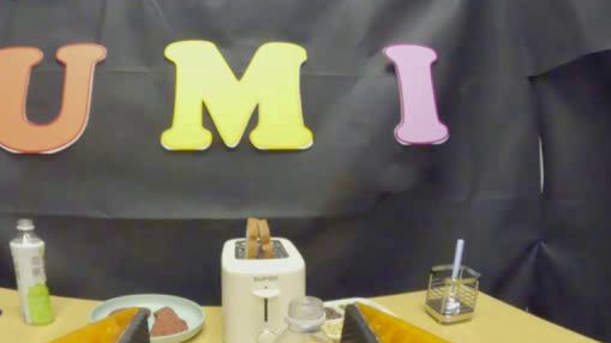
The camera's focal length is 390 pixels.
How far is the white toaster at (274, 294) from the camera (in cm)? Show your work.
Real span ≈ 11.1 cm
Opposite edges: (221, 294), (303, 294)
Apparent span = 303 - 221 = 82 px
Distance = focal length · real span / apparent span = 390 · 11.1 / 82 = 52.8 cm
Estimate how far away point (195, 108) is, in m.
0.818
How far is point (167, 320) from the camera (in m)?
0.579
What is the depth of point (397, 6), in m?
0.906
